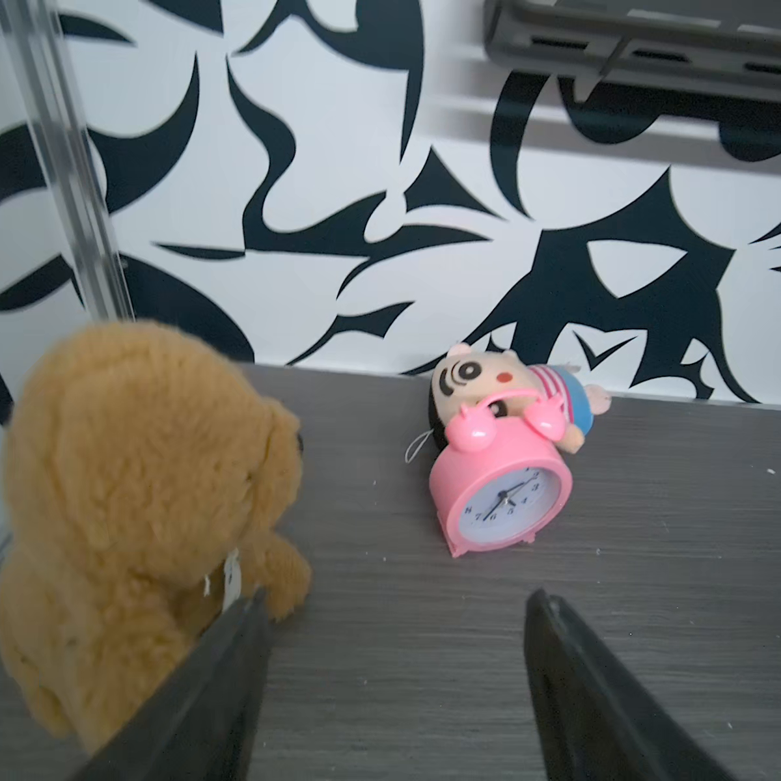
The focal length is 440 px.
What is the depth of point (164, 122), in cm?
41.0
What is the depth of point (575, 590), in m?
0.343
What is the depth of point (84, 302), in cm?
46.7
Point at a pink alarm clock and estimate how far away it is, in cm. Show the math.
Pixel: (501, 478)
Endpoints: (429, 483), (562, 458)
Size in pixels = √((562 − 429)² + (483 − 458)²) = 135 px
Physical size ≈ 9.8 cm
Distance from the camera = focal length × physical size / size in pixels = 440 × 9.8 / 135 = 31.9 cm
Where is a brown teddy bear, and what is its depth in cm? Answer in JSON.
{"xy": [150, 453], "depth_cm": 15.1}
